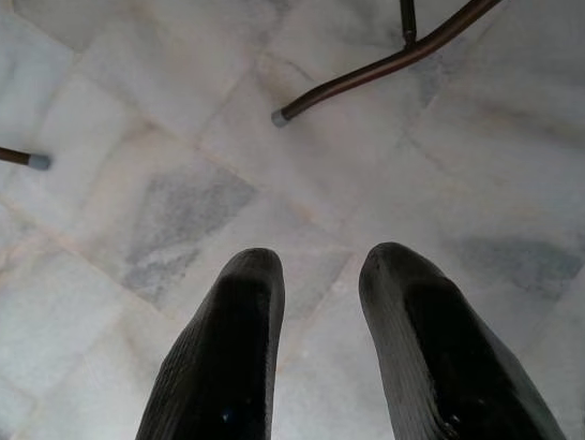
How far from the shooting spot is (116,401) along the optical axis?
0.689 metres

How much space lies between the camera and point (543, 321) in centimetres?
63.1

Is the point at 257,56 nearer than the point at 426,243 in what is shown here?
No

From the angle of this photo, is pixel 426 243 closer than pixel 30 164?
Yes

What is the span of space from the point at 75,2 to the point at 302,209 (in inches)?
24.46

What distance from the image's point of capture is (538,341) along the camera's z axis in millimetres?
627

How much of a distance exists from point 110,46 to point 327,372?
0.714 metres

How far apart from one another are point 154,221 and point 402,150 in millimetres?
425

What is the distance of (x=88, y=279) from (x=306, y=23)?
587 millimetres

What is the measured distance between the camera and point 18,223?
2.536 feet

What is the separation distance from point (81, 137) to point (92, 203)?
132 mm

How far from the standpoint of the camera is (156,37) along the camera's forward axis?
2.736 ft

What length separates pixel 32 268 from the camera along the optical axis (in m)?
0.750

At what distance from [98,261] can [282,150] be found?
14.30 inches

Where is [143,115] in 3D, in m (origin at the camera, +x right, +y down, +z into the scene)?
(-0.269, -0.188, 0.792)

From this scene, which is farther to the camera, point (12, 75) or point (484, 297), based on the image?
point (12, 75)

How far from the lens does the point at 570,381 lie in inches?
24.14

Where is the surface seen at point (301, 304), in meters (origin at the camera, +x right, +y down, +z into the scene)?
(0.014, 0.132, 0.677)

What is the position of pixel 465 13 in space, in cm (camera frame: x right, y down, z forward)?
(19.0, -22.6, 48.3)

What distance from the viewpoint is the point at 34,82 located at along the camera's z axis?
839 millimetres

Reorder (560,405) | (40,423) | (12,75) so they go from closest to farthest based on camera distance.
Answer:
(560,405) < (40,423) < (12,75)

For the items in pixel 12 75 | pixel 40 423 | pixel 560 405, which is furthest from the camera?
pixel 12 75

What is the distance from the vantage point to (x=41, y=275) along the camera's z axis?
74.5 centimetres
